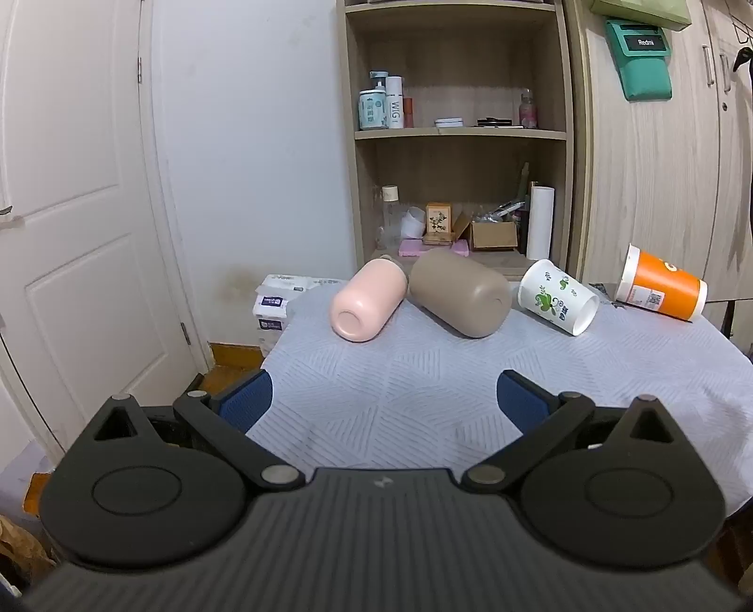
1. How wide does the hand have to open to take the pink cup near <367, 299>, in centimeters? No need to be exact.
6 centimeters.
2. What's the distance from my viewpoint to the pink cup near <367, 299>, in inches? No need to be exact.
14 inches.
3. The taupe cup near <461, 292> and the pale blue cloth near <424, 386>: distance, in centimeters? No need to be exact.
10 centimeters.
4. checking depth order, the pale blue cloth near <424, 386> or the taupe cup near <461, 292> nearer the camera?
The pale blue cloth.
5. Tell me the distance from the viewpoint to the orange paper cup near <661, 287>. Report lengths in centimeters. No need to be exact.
34 centimeters.
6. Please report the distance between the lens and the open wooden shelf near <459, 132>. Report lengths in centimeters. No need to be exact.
66 centimeters.
